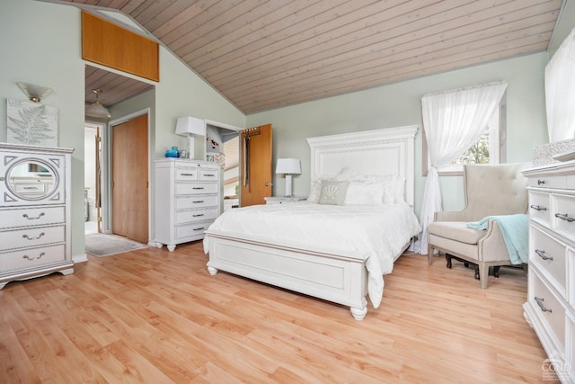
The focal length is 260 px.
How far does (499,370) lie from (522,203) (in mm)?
2106

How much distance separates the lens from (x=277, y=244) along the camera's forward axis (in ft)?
7.15

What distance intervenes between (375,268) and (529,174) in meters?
1.05

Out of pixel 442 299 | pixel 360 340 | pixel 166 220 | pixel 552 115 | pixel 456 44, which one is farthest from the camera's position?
pixel 166 220

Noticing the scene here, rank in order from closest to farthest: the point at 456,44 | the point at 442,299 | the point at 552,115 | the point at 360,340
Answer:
the point at 360,340 < the point at 442,299 < the point at 552,115 < the point at 456,44

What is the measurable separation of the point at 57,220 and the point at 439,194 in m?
4.43

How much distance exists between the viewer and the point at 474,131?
3195mm

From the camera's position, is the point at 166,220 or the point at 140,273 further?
the point at 166,220

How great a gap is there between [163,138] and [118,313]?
283cm

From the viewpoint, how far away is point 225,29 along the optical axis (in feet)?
11.6

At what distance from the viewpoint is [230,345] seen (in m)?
1.51

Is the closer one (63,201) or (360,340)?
(360,340)

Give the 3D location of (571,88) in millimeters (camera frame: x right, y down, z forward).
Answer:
(2384, -866, 2174)

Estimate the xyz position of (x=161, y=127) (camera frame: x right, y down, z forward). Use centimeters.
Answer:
(-195, -100, 400)

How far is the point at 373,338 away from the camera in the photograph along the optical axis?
1.57m

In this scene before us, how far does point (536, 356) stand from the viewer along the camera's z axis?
138cm

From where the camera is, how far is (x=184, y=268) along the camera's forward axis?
2.92m

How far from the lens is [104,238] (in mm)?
4465

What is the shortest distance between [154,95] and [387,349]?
430 centimetres

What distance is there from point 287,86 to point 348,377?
4.07m

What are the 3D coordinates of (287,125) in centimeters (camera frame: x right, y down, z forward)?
(-1, -126, 493)

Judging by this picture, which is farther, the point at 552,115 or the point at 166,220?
the point at 166,220

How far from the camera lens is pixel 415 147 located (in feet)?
12.0
